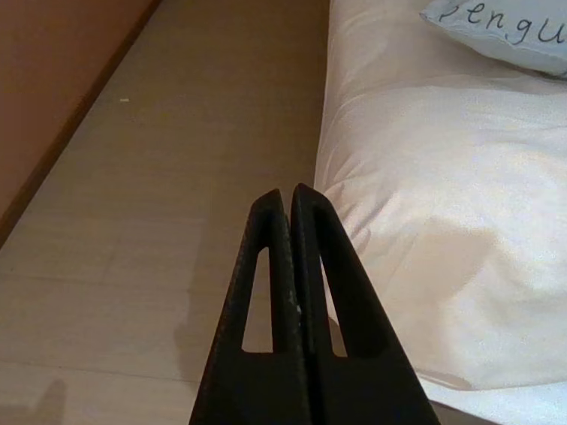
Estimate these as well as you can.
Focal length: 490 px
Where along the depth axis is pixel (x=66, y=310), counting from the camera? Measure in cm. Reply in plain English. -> I'd estimate 94.3 centimeters.
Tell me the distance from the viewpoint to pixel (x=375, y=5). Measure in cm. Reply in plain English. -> Around 65.6 centimeters.
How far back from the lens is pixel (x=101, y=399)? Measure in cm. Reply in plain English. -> About 82.1 centimeters.
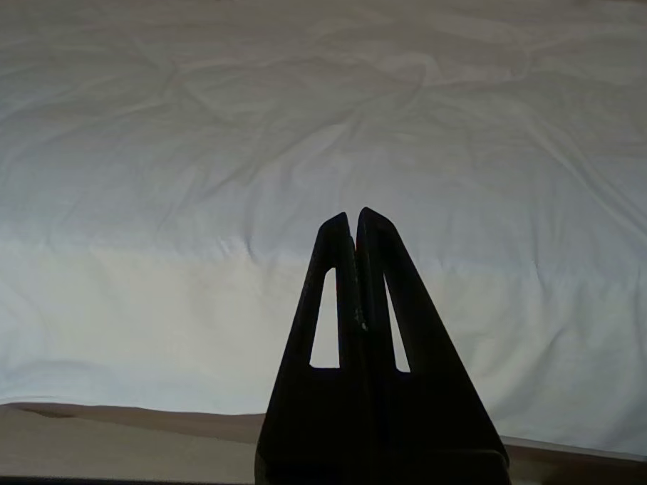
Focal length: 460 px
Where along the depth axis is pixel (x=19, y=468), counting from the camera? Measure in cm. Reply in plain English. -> I'd estimate 77.9 centimeters.
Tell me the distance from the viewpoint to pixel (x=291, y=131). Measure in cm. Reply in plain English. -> Around 45.3 centimeters.
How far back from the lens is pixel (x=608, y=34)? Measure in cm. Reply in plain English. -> About 63.1 centimeters.
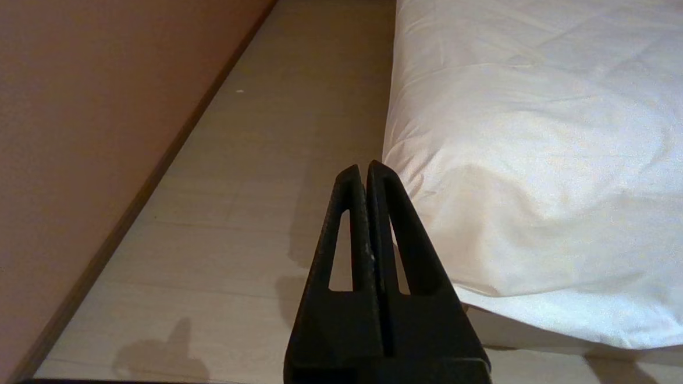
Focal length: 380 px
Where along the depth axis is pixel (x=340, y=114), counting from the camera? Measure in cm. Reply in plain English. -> I'd estimate 138.5 centimeters.
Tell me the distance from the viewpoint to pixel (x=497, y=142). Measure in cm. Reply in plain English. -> Around 42.8 centimeters.
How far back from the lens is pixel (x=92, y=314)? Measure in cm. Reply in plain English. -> About 87.1 centimeters.
